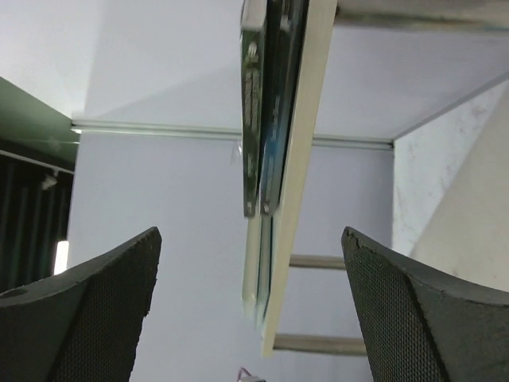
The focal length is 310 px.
[INFO] the dark green book seen at <253, 20> left-right offset from the gripper axis: right: 0.1 in
[INFO] forward gripper travel left to the dark green book seen at <253, 20>: 3.5 in
